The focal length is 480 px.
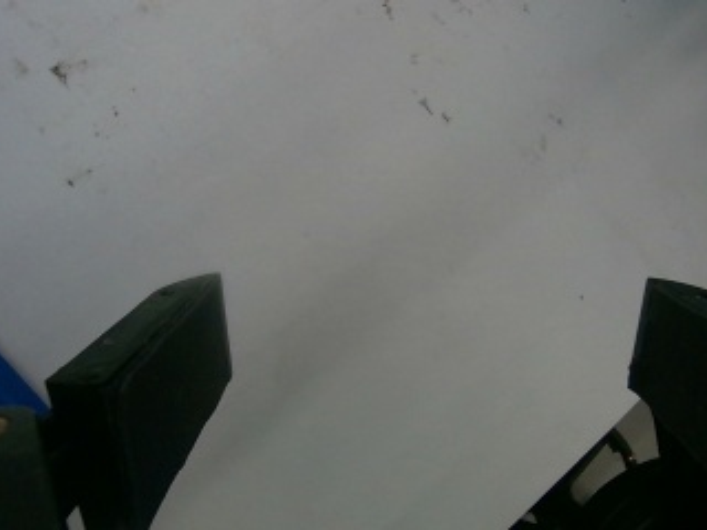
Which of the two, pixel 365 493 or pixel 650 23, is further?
pixel 650 23

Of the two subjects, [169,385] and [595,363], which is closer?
[169,385]

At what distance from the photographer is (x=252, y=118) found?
0.643 feet

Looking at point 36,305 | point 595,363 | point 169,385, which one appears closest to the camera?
point 169,385

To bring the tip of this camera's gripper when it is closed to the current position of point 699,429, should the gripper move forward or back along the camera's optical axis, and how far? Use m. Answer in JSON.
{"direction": "back", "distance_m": 0.040}

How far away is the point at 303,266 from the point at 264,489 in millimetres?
89

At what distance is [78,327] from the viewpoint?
0.19m

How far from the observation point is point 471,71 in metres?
0.21

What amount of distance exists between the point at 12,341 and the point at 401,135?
0.554ft

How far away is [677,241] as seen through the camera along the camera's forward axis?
0.21 meters

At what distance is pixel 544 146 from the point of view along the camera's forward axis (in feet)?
0.69

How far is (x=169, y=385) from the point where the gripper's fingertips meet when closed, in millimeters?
59

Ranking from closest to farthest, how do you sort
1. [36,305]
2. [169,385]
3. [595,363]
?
1. [169,385]
2. [36,305]
3. [595,363]

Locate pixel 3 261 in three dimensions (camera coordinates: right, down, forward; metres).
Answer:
(-0.130, -0.001, 0.184)

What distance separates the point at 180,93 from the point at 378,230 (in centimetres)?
9.6

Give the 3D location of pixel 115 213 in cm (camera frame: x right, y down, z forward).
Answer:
(-9.1, -2.0, 18.9)

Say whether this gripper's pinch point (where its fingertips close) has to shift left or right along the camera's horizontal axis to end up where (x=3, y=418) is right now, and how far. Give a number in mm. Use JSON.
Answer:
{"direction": "left", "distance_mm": 61}

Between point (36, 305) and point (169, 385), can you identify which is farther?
point (36, 305)

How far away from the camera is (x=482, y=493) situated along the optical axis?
0.655ft

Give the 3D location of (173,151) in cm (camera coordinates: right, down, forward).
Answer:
(-7.0, -4.5, 19.2)

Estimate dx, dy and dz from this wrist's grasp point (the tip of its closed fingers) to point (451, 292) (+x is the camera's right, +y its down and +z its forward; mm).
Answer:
(26, 4, 89)

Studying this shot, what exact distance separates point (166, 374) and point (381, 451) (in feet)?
0.46

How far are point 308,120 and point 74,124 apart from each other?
0.09 metres

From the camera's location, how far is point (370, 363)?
197 millimetres

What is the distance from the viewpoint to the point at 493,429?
20.1cm

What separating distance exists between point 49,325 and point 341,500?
5.14 inches

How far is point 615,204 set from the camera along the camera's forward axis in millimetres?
212
